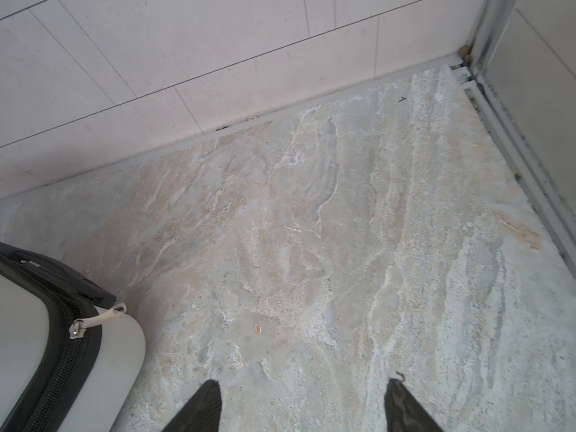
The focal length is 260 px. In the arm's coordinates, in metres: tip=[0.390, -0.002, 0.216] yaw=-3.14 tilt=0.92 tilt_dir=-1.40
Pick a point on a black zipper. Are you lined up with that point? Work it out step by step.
Black zipper: at (57, 378)
Going straight down, the gripper lands at: (333, 381)
Offset right in the image ≈ -0.215 m
Offset up in the image ≈ 0.005 m
Image right, in the arm's axes = (cos(yaw), sin(yaw)) = (cos(-3.14), sin(-3.14)) = (-1.000, -0.002)
Image up, in the arm's axes = (-sin(yaw), cos(yaw)) = (0.002, -1.000)
Move = offset right * image right + offset up * image up = -0.215 * (-1.000, -0.002) + 0.005 * (0.002, -1.000) = (0.215, -0.005) m
Target = tip + move = (0.390, -0.002) + (0.215, -0.005) = (0.605, -0.007) m
Length of the move = sqrt(0.215^2 + (-0.005)^2) = 0.215 m
Lined up (within 0.02 m)? 0.215 >= 0.02, so no
